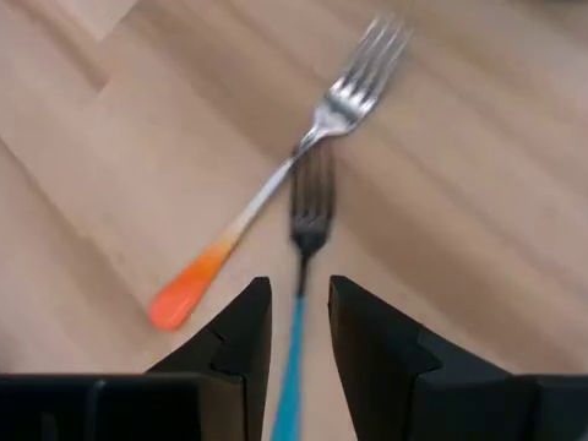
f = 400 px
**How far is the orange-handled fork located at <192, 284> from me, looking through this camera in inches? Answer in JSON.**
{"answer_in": 8.5}

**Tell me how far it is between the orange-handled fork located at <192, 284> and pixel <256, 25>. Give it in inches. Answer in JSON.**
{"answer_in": 6.1}

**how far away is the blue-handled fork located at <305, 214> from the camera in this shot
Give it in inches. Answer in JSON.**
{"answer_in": 8.2}

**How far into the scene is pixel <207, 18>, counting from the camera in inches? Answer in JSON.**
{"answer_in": 9.4}

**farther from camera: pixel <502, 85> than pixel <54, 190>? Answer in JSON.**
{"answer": false}

